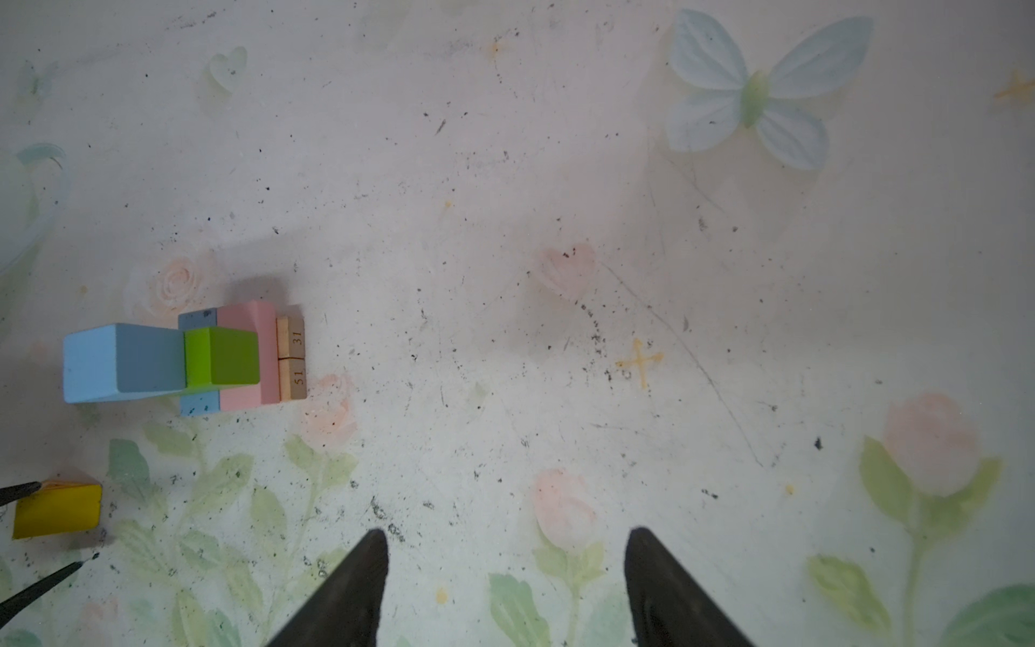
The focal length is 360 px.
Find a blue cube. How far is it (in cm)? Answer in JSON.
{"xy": [124, 360], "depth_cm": 16.2}
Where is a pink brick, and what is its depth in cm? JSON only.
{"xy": [253, 315], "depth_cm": 21.8}
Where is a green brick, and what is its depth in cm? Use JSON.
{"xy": [221, 349], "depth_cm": 19.3}
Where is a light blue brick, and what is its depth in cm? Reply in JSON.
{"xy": [199, 403], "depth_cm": 22.0}
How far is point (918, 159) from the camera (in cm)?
19.1
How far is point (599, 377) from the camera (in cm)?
21.0
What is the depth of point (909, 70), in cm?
19.5
